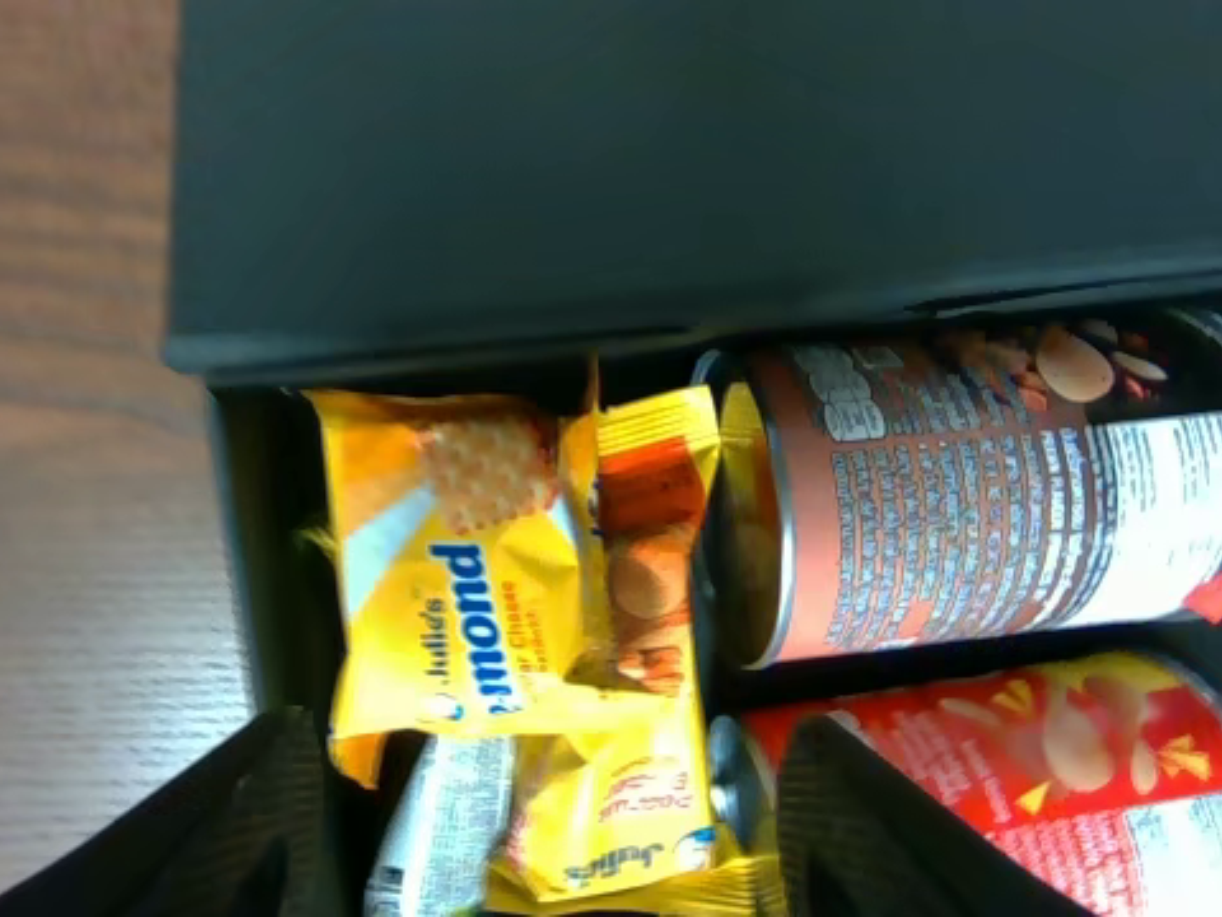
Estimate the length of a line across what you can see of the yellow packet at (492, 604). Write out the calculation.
True size: about 5.8 cm
Endpoints: (479, 395), (500, 731)
Size in pixels = sqrt((500 - 479)^2 + (731 - 395)^2) = 337 px
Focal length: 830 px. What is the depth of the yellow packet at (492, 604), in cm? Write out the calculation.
Depth = focal length * true size / size in pixels = 830 * 5.8 / 337 = 14.3 cm
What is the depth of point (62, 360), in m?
0.196
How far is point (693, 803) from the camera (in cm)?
16.9
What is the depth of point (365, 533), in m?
0.138
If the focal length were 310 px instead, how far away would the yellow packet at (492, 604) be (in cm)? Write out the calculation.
Depth = focal length * true size / size in pixels = 310 * 5.8 / 337 = 5.3 cm
